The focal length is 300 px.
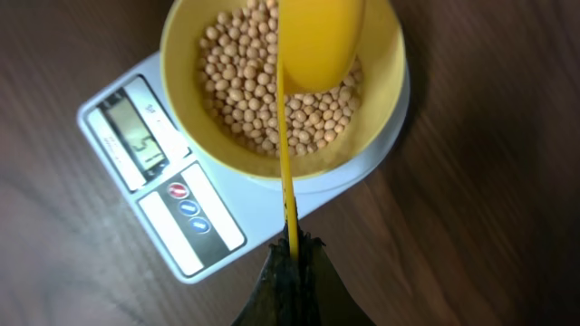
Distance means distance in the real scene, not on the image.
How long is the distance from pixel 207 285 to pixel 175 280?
0.025 metres

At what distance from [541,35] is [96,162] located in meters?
0.360

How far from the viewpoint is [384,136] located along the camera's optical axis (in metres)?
0.188

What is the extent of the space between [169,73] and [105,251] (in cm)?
16.0

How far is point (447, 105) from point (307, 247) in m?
0.198

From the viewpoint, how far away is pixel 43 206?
0.736ft

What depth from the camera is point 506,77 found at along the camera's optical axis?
228 millimetres

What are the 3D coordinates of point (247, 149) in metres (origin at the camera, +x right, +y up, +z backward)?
(-0.023, 0.007, -0.175)

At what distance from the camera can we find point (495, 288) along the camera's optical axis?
22.7 cm

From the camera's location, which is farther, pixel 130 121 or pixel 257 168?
pixel 130 121

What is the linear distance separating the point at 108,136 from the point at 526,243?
0.326 m

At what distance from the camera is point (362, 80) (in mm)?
176

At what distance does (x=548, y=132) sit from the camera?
228mm

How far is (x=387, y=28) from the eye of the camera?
0.151m

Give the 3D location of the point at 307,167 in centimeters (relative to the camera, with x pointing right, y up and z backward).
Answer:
(1.1, -0.3, -16.0)

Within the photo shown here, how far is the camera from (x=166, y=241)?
0.209 m

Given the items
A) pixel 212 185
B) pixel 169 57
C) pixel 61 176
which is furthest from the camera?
pixel 61 176

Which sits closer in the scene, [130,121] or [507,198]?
[130,121]

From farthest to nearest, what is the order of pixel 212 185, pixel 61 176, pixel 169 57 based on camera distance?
pixel 61 176
pixel 212 185
pixel 169 57

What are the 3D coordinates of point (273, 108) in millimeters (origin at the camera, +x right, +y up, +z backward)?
(-8, 32, -175)

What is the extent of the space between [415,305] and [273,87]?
197 millimetres

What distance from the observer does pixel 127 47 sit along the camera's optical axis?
8.87 inches

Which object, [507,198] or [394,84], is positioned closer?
[394,84]
